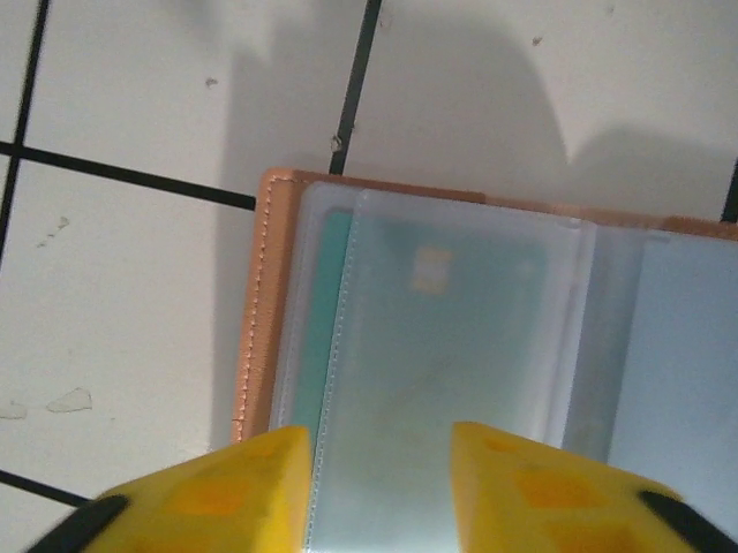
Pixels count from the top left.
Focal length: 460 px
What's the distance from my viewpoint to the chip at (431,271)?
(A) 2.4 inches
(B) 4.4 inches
B
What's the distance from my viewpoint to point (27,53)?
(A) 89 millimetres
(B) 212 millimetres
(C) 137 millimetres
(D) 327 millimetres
C
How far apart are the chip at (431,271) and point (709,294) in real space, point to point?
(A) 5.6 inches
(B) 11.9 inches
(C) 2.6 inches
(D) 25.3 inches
C
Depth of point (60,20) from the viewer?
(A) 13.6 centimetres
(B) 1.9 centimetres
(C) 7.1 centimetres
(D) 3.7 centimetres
A
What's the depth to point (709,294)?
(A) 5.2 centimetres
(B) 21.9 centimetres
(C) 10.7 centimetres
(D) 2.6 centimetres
C
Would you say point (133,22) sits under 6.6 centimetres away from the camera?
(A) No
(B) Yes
A
